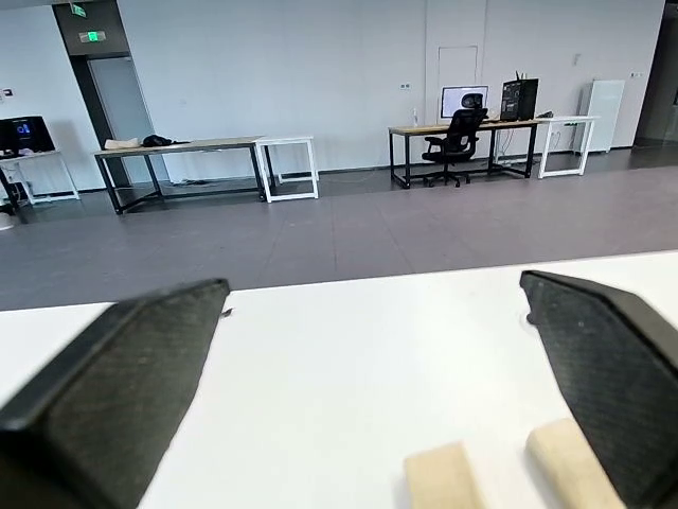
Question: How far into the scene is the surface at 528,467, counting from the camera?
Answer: 0.215 m

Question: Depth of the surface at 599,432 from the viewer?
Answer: 0.067 m

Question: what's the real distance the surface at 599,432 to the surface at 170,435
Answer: 0.089 m

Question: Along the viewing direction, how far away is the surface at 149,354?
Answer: 0.062 m

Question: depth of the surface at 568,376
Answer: 0.076 m

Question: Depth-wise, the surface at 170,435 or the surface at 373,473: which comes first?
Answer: The surface at 170,435

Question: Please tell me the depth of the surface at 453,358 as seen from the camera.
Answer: 0.313 m

